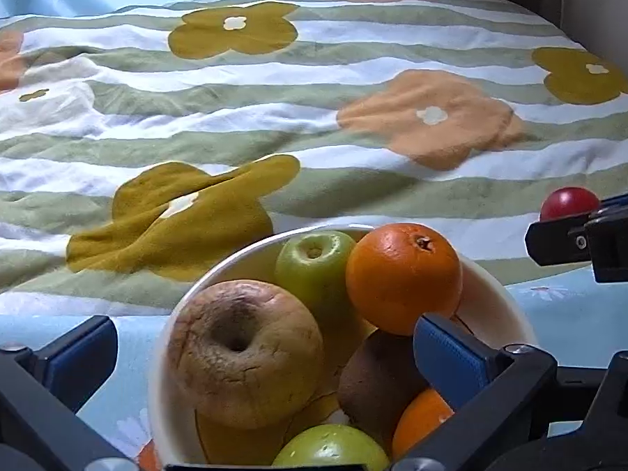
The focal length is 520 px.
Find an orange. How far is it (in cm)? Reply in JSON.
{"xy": [403, 269], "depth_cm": 22.9}
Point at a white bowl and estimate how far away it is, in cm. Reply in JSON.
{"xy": [491, 313], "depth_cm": 26.8}
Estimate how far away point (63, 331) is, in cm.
31.2
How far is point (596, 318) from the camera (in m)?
0.283
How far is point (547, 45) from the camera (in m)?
0.967
